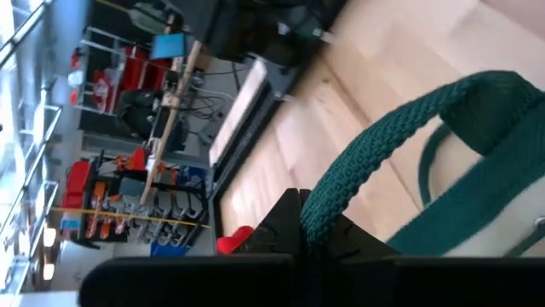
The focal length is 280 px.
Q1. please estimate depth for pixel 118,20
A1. Approx. 3.94m.

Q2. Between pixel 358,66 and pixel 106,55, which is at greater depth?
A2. Pixel 106,55.

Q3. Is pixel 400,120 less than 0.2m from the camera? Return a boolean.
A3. True

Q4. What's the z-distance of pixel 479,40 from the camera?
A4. Approx. 0.21m.

